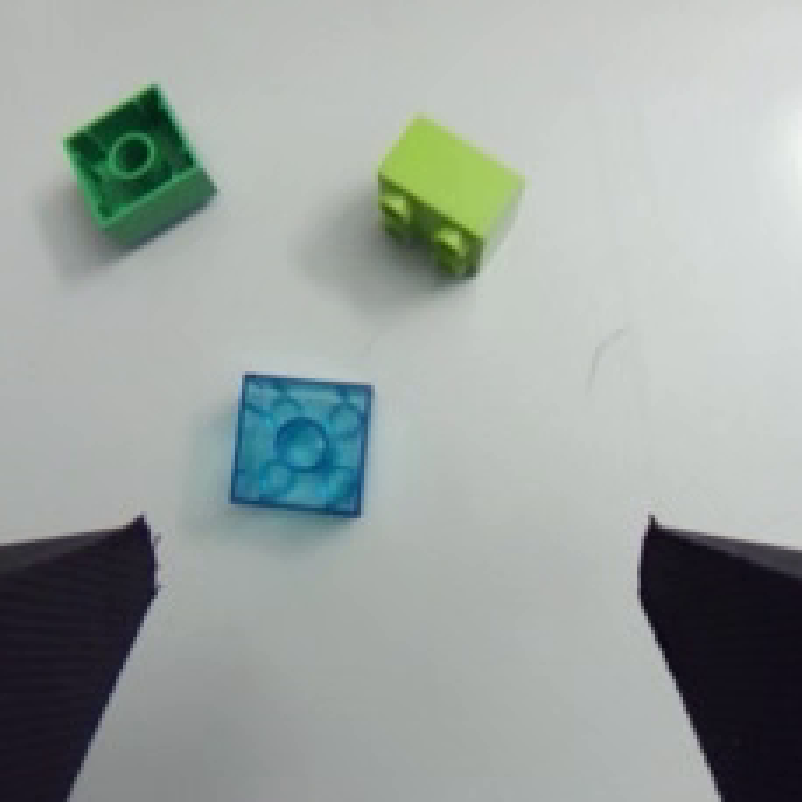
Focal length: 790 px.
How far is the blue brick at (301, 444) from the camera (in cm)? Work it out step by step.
True span ≈ 3.1 cm
Opposite edges: (294, 509), (308, 380)
Apparent span = √((308 - 294)² + (509 - 380)²) = 130 px
Distance = focal length × true span / apparent span = 790 × 3.1 / 130 = 18.8 cm
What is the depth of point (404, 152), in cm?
18.8
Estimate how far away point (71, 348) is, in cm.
21.5
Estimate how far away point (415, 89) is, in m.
0.225
